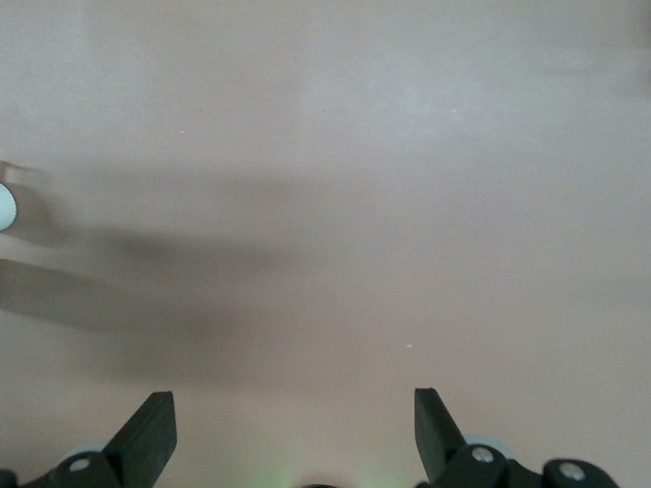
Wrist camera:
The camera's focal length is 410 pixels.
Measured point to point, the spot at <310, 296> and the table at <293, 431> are 24 cm apart.
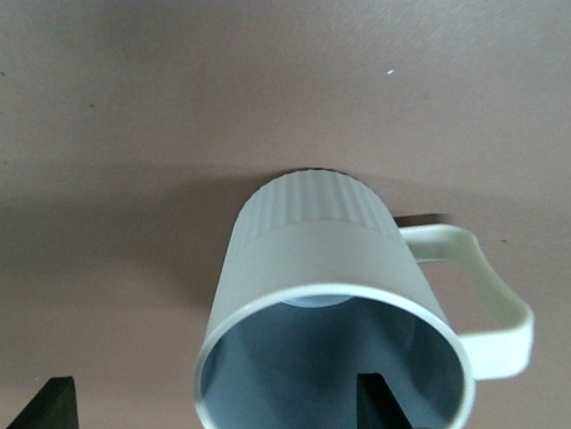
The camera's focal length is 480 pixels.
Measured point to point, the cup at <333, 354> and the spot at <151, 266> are 10 cm apart.
